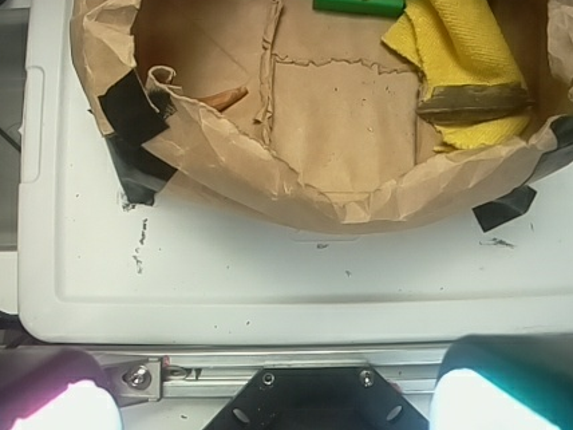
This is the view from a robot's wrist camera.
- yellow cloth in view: true
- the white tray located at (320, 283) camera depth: 0.289 m
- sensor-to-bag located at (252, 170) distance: 0.173 m
